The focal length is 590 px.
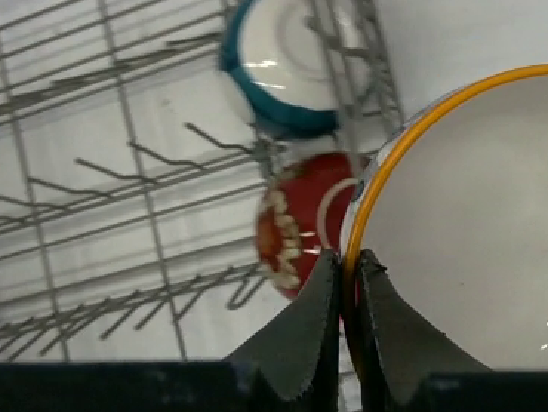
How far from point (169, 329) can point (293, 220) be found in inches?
8.89

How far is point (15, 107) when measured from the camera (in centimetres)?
57.9

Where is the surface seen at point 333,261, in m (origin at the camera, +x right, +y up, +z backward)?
(0.014, -0.013, -0.134)

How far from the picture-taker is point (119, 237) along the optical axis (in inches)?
21.69

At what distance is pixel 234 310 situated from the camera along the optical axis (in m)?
0.515

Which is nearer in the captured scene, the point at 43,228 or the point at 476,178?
the point at 476,178

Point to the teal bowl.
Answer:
(279, 61)

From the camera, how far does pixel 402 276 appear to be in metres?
0.166

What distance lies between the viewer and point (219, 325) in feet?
1.710

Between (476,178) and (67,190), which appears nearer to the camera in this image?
(476,178)

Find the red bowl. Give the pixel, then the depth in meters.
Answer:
(296,224), 0.362 meters

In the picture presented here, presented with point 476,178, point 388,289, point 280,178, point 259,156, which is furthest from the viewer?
point 259,156

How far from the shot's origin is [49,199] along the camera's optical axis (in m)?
0.575

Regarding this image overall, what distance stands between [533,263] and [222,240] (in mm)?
364

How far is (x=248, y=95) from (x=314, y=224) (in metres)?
0.093

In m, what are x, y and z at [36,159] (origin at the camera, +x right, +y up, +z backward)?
(-0.220, 0.044, -0.578)

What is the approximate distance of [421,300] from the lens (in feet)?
0.553

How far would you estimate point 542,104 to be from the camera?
0.497 feet

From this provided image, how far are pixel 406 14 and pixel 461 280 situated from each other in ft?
1.129
